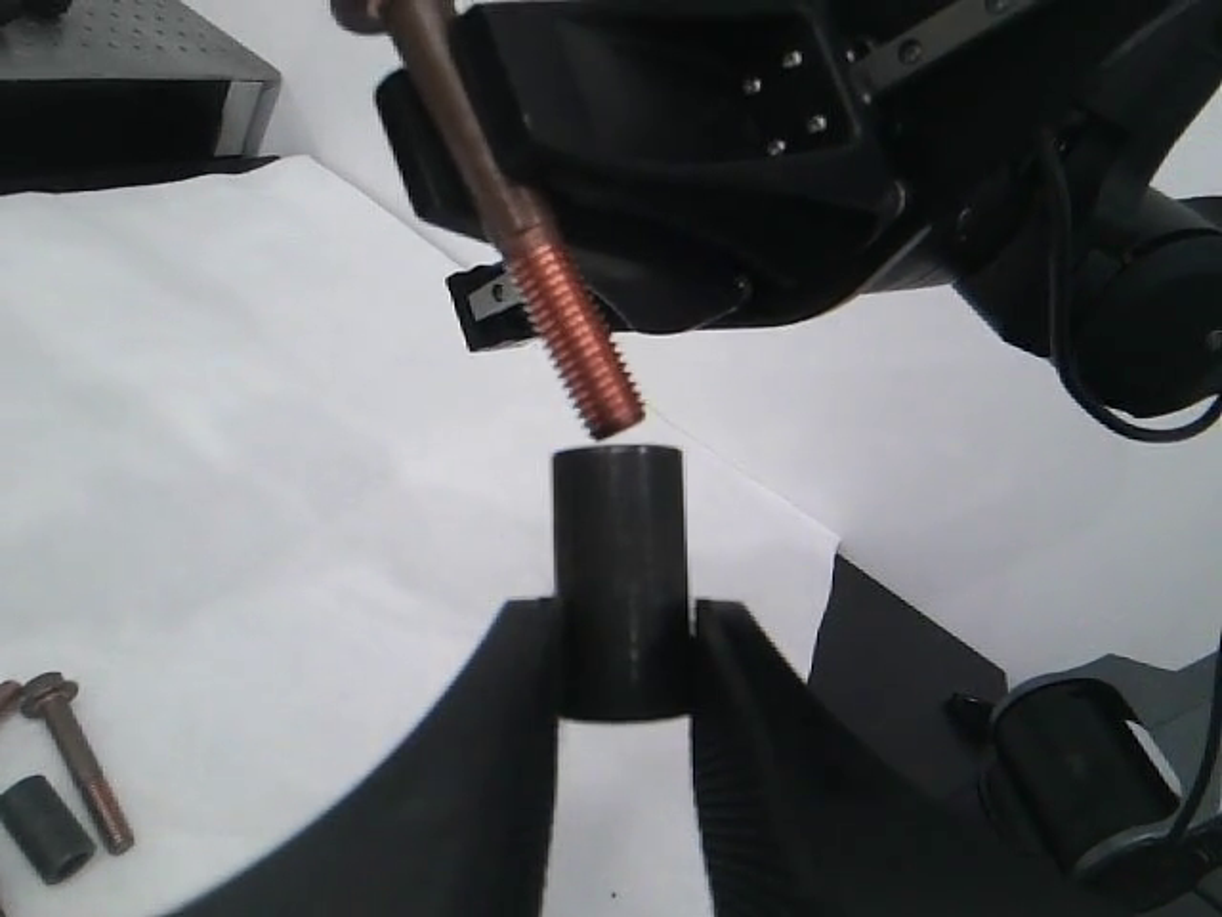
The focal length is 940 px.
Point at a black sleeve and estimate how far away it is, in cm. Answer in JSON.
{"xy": [621, 575], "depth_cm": 11.8}
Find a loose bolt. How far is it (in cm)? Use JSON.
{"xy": [77, 751], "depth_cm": 35.2}
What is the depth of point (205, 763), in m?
0.386
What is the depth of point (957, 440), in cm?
74.7
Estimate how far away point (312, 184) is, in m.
0.836
